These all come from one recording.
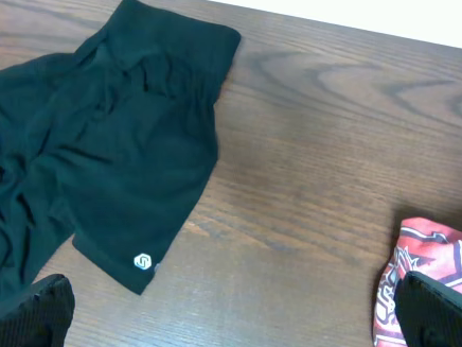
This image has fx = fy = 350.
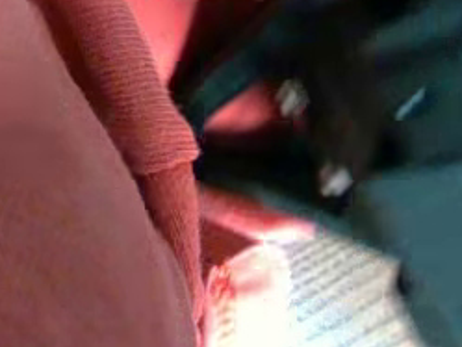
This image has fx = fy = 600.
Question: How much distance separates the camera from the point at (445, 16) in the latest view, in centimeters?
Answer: The camera sees the point at (445, 16) in the latest view at a depth of 8.0 centimeters.

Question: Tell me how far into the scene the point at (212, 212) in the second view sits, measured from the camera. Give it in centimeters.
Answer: Looking through the camera, the point at (212, 212) in the second view is about 16.2 centimeters away.

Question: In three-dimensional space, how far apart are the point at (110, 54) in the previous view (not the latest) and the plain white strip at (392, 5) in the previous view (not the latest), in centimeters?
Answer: As the crow flies, the point at (110, 54) in the previous view (not the latest) to the plain white strip at (392, 5) in the previous view (not the latest) is 39.3 centimeters.

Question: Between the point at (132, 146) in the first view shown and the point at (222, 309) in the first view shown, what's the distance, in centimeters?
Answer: The point at (222, 309) in the first view shown lies at a distance from the point at (132, 146) in the first view shown of about 22.2 centimeters.

